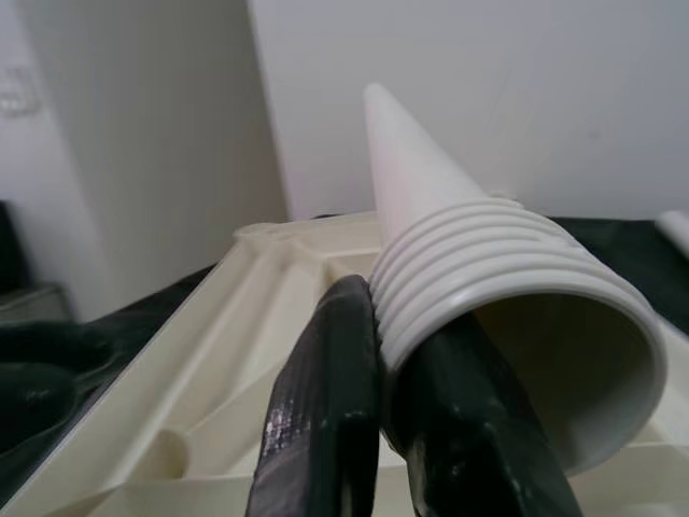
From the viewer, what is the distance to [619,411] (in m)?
0.071

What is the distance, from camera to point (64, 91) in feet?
3.026

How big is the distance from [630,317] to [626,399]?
1.8 cm

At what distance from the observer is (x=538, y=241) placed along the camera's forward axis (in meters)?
0.069

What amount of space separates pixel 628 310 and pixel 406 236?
0.118ft

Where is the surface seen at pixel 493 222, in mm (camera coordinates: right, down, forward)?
(25, -5, 74)

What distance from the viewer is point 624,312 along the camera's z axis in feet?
0.203

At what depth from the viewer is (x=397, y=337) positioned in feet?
0.213

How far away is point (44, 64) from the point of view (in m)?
0.901

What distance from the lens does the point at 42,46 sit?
88.5 cm

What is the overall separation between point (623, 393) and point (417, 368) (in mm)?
38

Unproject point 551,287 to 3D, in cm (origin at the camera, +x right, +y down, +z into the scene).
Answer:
(2.9, 0.5, 6.0)

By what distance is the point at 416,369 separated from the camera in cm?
6.1

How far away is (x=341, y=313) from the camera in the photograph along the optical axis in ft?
0.222

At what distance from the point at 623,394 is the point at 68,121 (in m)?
1.145

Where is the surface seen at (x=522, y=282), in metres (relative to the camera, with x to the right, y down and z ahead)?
(0.025, 0.004, 0.060)

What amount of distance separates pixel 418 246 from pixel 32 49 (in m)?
1.119
